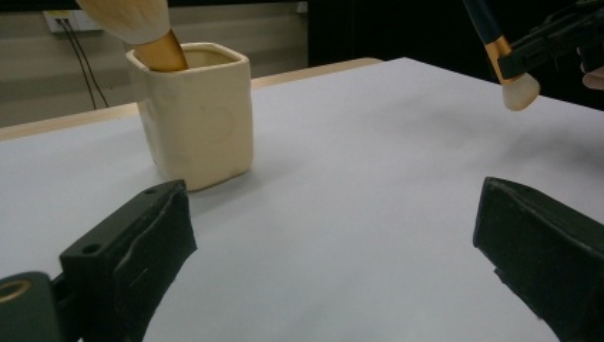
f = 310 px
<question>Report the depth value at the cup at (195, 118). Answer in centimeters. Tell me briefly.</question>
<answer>Around 23.7 cm.</answer>
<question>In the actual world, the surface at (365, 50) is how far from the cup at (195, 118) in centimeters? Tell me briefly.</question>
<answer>About 141.6 cm, straight-line.</answer>
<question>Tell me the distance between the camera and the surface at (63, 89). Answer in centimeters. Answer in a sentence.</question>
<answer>Its depth is about 117.7 cm.</answer>
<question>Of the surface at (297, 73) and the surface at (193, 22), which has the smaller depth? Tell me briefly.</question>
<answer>The surface at (297, 73), I think.</answer>
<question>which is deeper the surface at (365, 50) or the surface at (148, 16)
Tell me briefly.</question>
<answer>the surface at (365, 50)</answer>
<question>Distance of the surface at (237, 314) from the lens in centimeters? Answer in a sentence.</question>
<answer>Its depth is about 18.5 cm.</answer>
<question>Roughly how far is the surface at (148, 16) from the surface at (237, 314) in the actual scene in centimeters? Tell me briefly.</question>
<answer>Roughly 18.4 cm.</answer>
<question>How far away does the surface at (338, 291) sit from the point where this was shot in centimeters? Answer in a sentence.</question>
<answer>The depth is 20.1 cm.</answer>
